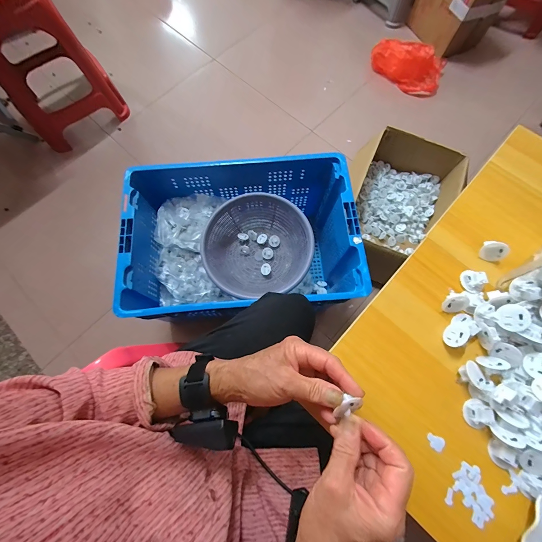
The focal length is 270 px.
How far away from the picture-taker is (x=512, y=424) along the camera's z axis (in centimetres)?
31.3

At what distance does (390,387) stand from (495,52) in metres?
1.739

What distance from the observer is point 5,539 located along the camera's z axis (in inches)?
6.61

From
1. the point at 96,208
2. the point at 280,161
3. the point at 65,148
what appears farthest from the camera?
the point at 96,208

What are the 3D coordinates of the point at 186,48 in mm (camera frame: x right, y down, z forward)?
(-409, -1083, 1320)

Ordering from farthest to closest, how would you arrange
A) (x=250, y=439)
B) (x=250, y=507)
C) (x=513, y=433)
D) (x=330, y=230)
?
(x=330, y=230) → (x=250, y=439) → (x=250, y=507) → (x=513, y=433)

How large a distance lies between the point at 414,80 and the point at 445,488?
1475mm

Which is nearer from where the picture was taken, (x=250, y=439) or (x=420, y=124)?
(x=250, y=439)

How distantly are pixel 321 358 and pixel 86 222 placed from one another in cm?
138.9

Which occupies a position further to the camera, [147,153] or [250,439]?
[147,153]

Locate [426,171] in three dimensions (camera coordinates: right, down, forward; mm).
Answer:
(583, -372, 1015)

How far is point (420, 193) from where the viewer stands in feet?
3.214

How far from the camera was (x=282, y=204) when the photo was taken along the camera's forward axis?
85.4cm

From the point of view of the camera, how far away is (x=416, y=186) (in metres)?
0.997

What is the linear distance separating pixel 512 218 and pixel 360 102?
1018mm

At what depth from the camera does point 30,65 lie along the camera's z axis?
1.063m

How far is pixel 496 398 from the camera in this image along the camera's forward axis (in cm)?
31.3

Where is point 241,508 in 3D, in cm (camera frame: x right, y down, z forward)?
(-3.9, 30.7, 35.1)

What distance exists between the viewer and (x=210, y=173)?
755 millimetres

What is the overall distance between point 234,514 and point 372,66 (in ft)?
5.202

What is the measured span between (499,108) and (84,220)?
1967mm

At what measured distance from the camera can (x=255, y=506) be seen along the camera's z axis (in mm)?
370

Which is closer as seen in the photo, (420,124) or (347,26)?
(420,124)
